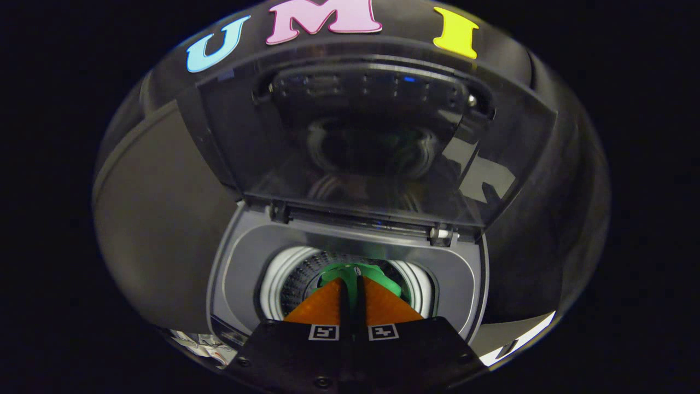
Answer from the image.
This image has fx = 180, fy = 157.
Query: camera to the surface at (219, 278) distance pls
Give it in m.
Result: 0.208 m
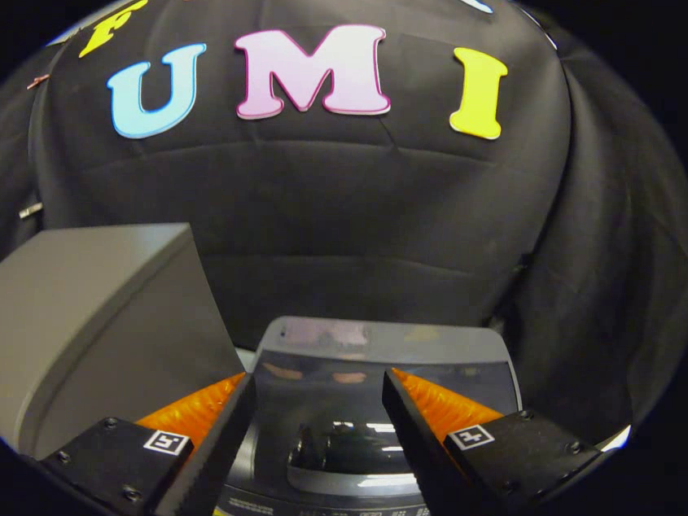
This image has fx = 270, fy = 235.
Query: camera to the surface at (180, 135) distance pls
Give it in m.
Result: 0.475 m
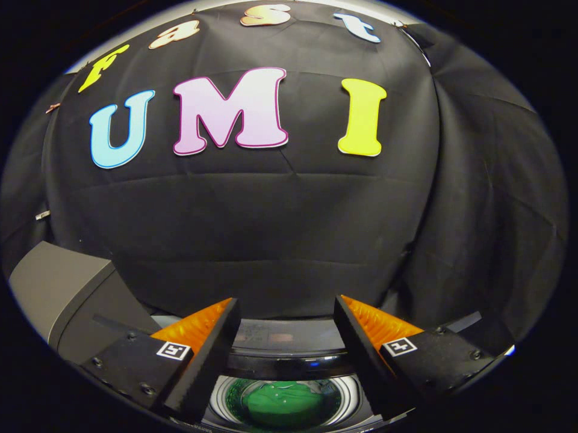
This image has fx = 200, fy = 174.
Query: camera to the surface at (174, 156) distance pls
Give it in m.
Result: 0.453 m
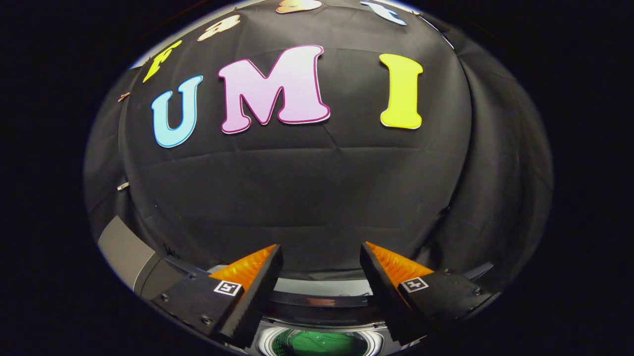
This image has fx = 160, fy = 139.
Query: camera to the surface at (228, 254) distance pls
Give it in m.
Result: 0.611 m
